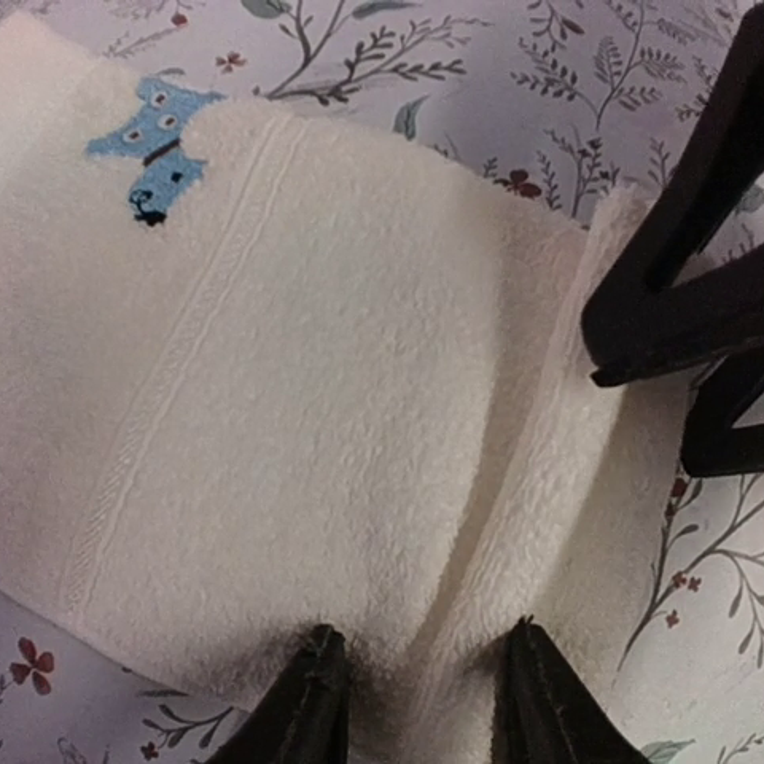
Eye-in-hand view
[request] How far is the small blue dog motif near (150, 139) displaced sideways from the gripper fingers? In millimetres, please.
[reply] left: 72
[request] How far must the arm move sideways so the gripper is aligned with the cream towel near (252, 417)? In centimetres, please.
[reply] left: 3.4
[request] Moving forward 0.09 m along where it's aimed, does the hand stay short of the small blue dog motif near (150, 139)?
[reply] no
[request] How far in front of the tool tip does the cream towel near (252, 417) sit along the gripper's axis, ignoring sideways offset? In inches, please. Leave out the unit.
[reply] 1.0
